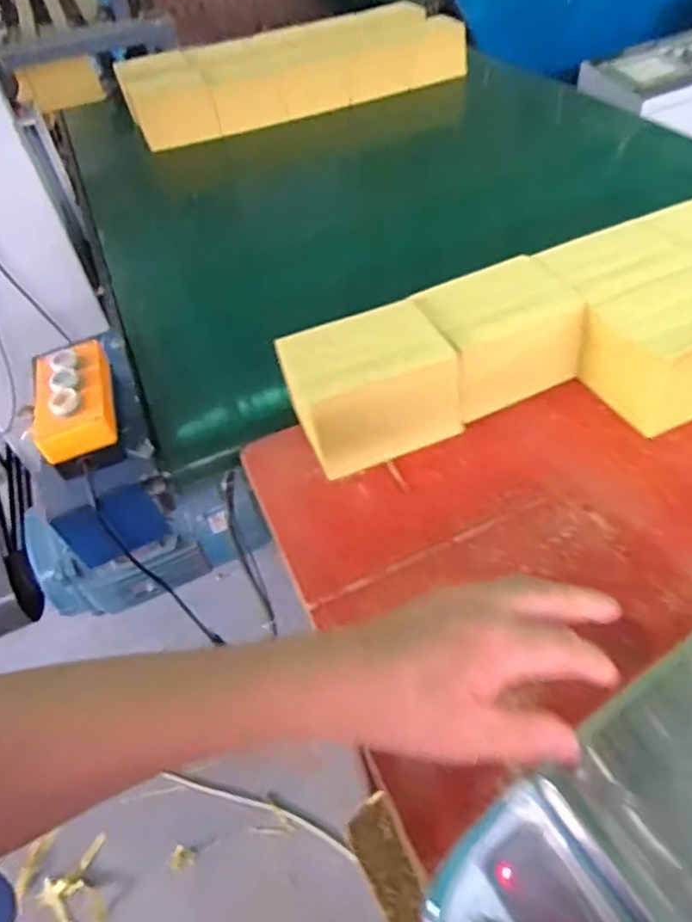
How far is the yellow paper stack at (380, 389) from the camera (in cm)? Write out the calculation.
Edge pixels: (295, 414), (458, 360)
Actual size ≈ 19.0 cm
Size in the image = √((458 − 295)² + (414 − 360)²) = 172 px
Focal length ≈ 630 px
Distance from the camera = focal length × actual size ÷ size in the image = 630 × 19.0 ÷ 172 = 69.6 cm
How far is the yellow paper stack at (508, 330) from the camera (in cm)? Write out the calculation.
Edge pixels: (456, 354), (582, 302)
Actual size ≈ 16.0 cm
Size in the image = √((582 − 456)² + (354 − 302)²) = 136 px
Distance from the camera = focal length × actual size ÷ size in the image = 630 × 16.0 ÷ 136 = 74.1 cm
